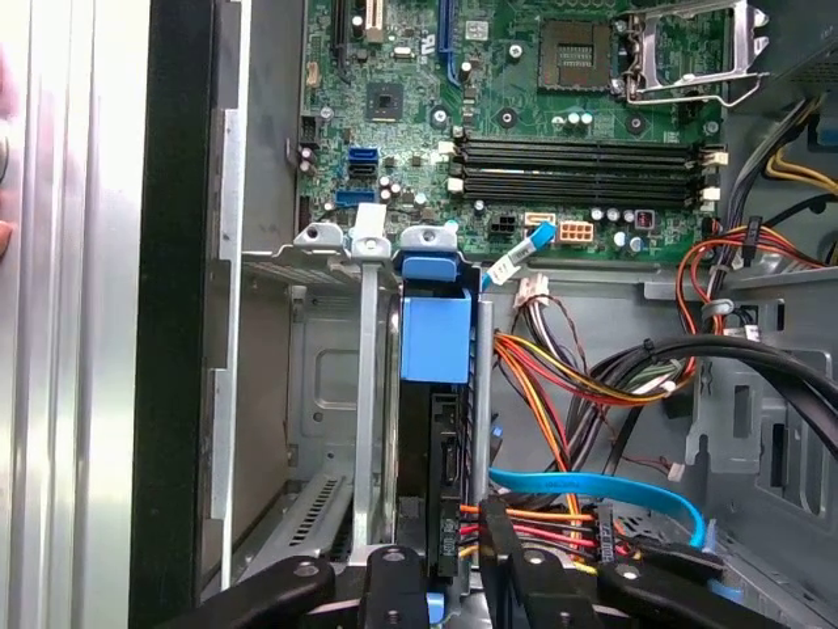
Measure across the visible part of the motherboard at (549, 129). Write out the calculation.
True size ~ 24.0 cm
Opposite edges: (300, 127), (719, 132)
Size in the image = sqrt((719 - 300)**2 + (132 - 127)**2) = 419 px
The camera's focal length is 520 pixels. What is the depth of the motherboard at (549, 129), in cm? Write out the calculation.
Distance from the camera = focal length * true size / size in the image = 520 * 24.0 / 419 = 29.8 cm
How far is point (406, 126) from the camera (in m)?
0.300
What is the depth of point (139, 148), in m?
0.321
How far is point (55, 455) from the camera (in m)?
0.322
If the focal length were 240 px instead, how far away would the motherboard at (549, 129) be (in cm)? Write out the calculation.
Distance from the camera = focal length * true size / size in the image = 240 * 24.0 / 419 = 13.7 cm
